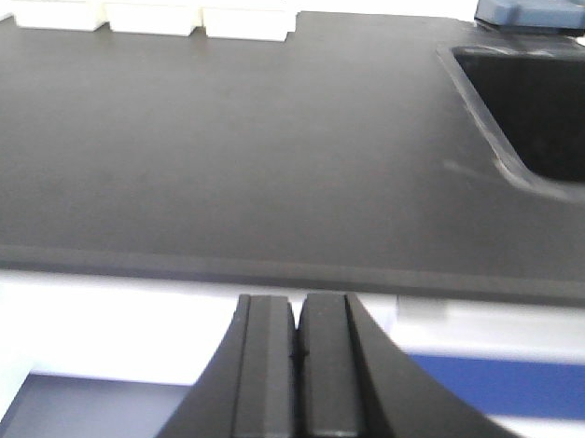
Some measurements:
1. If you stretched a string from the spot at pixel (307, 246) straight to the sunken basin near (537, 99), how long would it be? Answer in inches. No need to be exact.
Approximately 24 in
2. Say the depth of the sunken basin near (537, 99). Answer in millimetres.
Approximately 766 mm
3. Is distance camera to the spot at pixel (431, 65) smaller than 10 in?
No
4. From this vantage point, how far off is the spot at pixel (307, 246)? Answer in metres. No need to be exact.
Approximately 0.35 m
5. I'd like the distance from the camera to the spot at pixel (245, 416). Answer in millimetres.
Approximately 77 mm
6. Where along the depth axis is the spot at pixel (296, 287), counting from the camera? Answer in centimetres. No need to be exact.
Approximately 33 cm
